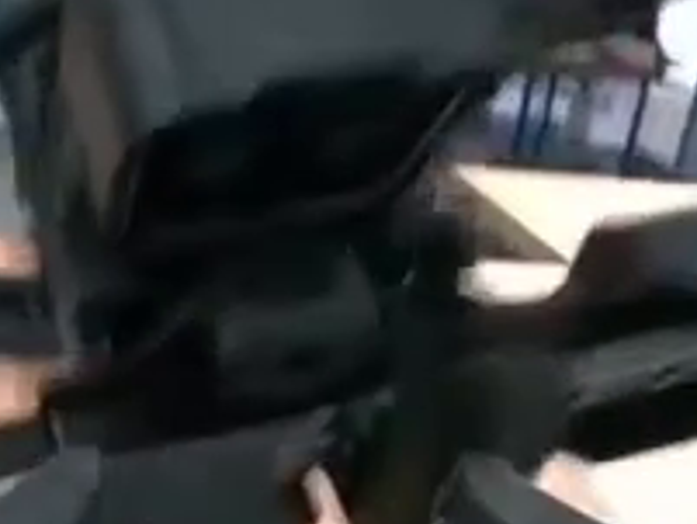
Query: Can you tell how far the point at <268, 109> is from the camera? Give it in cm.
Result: 13.4
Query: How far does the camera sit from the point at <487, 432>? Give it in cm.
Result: 16.2
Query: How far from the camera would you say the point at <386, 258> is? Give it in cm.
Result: 17.8
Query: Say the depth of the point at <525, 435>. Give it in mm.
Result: 167
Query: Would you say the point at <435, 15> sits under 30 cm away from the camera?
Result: yes
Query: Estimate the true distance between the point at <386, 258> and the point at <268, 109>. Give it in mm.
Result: 49
